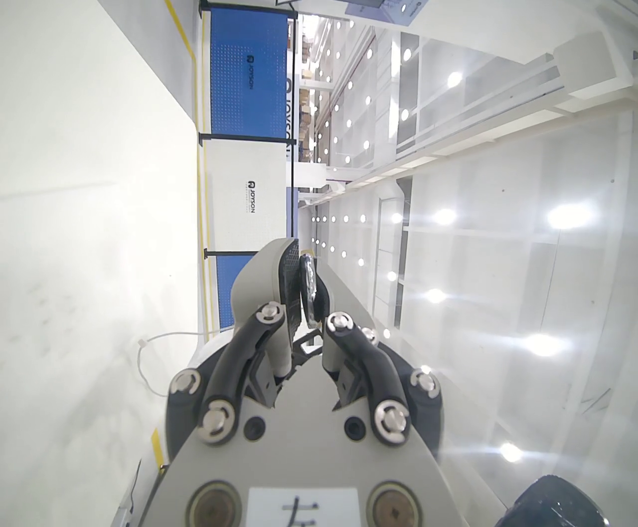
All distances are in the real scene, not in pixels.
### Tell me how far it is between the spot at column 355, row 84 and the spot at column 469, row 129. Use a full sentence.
The distance of the spot at column 355, row 84 from the spot at column 469, row 129 is about 12.0 ft.

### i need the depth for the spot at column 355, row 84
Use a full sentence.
Along the camera's viewing axis, the spot at column 355, row 84 is 18.1 ft out.

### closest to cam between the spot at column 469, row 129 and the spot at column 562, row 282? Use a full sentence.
Between the spot at column 469, row 129 and the spot at column 562, row 282, the one more in the foreground is the spot at column 562, row 282.

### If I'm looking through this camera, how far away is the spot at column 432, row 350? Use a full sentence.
The picture puts the spot at column 432, row 350 at a depth of 13.6 ft.

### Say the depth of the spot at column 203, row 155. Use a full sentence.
In this image, the depth of the spot at column 203, row 155 is roughly 9.0 ft.

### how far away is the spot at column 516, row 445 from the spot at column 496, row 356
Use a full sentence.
The 3D distance between the spot at column 496, row 356 and the spot at column 516, row 445 comes to 3.9 ft.

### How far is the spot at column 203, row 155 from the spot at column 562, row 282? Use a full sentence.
From the spot at column 203, row 155 to the spot at column 562, row 282 it is 14.1 ft.

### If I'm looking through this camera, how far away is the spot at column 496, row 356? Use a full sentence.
The z-distance from the camera to the spot at column 496, row 356 is 10.2 ft.

